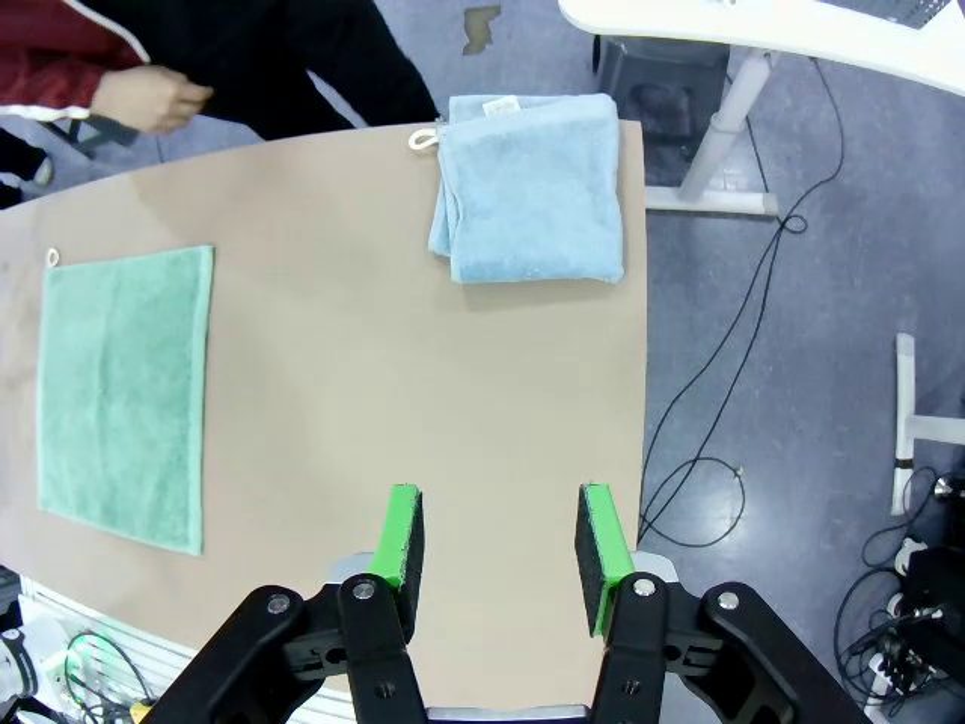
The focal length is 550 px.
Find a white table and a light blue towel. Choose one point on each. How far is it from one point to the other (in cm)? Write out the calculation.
White table: pixel (783, 23), depth ≈ 46.4 cm
Light blue towel: pixel (531, 190), depth ≈ 47.3 cm
Offset across the image ≈ 38.0 cm
Depth offset = 47.3 − 46.4 = 0.9 cm
Distance = √(offset across the image² + depth offset²) = √(38.0² + 0.9²) = 38.0 cm
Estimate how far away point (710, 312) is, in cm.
131.0
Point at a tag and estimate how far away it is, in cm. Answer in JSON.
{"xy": [504, 104], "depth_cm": 48.3}
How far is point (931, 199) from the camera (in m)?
1.20
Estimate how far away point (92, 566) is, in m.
0.57
